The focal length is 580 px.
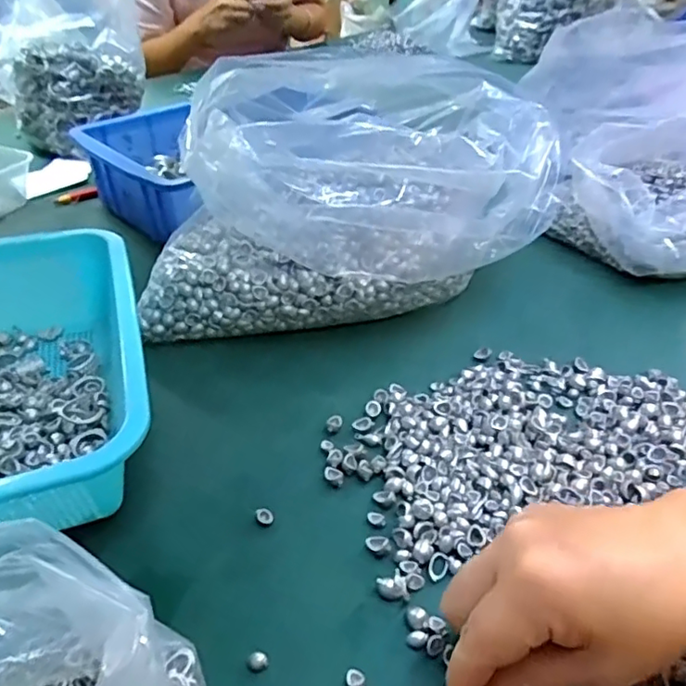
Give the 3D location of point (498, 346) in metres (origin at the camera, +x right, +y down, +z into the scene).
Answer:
(0.122, 0.003, 0.457)

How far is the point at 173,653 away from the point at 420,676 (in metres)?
0.113

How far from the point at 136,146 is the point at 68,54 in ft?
0.613

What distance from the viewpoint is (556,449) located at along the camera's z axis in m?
0.369

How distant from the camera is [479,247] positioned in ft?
1.459

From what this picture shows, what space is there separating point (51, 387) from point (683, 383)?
1.482ft

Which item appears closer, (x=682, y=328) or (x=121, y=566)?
(x=121, y=566)

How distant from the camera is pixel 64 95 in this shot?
2.451 ft

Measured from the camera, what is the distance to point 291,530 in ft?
1.090

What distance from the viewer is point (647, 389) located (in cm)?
40.3

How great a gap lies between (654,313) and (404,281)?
227 mm

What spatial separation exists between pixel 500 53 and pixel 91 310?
103.0 centimetres

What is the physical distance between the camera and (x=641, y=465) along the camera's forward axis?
359mm

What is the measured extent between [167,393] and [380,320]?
180 millimetres

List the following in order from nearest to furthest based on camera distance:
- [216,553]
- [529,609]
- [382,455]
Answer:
1. [529,609]
2. [216,553]
3. [382,455]

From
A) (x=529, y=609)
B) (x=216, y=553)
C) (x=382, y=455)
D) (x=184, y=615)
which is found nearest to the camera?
(x=529, y=609)

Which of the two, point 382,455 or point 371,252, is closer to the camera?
point 382,455

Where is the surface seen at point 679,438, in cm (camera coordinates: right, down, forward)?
(21.8, 6.2, 37.7)

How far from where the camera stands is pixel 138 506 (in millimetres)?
344

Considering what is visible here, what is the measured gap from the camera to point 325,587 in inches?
12.08

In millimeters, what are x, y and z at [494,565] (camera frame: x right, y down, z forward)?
(63, 92, 242)

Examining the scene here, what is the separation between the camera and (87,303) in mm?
485

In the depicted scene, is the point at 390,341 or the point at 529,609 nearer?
the point at 529,609
